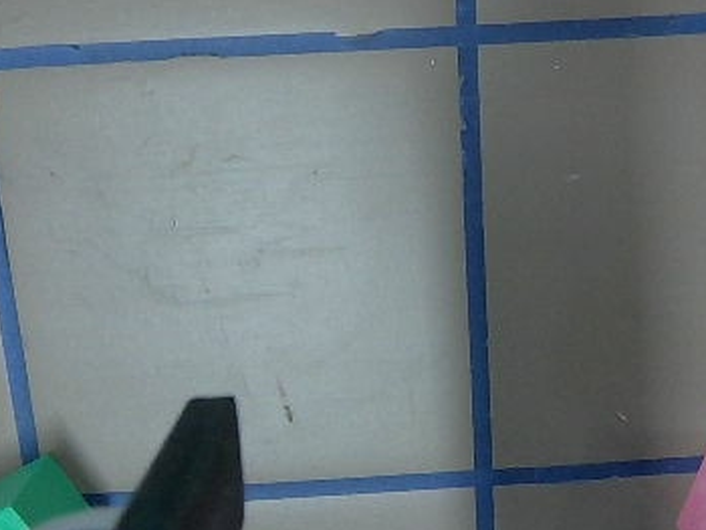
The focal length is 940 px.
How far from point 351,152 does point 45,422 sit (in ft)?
0.717

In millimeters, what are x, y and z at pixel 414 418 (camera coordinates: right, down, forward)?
(33, 81, 511)

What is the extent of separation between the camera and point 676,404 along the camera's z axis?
49.8cm

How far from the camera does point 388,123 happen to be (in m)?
0.464

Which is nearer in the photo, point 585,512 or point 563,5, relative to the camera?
point 563,5

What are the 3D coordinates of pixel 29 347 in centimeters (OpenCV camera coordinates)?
(-16.6, 4.2, 51.3)

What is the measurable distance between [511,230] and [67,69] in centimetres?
23.2

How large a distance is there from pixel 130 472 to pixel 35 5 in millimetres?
248

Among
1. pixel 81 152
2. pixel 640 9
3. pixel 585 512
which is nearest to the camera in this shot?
pixel 640 9

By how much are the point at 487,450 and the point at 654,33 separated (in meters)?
0.236

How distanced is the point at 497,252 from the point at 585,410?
0.330 ft

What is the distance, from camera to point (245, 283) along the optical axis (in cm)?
49.4

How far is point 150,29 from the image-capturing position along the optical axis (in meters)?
0.458

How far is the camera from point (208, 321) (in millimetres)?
502

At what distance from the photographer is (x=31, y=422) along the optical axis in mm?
526

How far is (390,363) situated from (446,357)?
0.030 metres

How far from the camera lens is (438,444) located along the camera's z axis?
0.515m

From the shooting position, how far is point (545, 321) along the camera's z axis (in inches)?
19.26

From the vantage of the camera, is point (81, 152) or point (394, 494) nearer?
point (81, 152)

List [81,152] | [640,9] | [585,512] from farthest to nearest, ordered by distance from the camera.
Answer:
[585,512] > [81,152] > [640,9]

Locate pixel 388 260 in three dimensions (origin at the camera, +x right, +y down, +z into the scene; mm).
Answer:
(18, -2, 486)

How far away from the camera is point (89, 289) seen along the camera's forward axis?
1.645ft

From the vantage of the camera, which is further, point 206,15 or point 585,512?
point 585,512
